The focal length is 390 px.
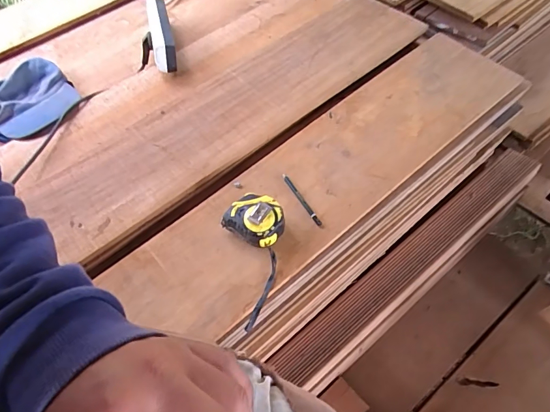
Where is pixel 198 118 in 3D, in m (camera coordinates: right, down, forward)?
(-0.142, -0.161, 0.721)

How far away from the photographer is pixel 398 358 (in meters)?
0.787

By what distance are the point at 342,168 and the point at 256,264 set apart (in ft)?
0.705

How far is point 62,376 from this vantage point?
0.190 metres

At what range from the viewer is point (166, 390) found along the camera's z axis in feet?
0.609

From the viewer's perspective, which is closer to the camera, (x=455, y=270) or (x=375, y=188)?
(x=375, y=188)

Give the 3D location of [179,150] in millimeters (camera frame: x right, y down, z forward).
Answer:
(-166, -95, 676)

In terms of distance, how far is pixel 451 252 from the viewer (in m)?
0.748

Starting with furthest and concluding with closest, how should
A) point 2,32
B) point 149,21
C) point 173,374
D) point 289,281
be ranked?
point 2,32 > point 149,21 > point 289,281 > point 173,374

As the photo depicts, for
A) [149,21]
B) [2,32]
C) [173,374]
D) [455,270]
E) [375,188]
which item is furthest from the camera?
[2,32]

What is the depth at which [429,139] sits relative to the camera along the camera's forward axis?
0.669 meters

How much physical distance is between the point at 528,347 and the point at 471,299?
0.129 m

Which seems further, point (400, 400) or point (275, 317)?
point (400, 400)

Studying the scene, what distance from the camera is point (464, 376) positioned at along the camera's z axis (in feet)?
2.518

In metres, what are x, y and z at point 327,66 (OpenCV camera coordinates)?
(0.101, -0.269, 0.774)

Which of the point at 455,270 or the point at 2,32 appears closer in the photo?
the point at 455,270

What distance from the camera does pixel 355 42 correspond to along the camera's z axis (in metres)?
0.811

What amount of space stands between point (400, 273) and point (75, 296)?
601 millimetres

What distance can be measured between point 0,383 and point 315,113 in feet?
2.039

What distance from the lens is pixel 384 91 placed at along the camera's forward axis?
0.730 m

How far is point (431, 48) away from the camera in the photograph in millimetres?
790

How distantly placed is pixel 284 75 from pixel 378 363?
23.42 inches

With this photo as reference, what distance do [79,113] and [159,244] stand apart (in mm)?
400
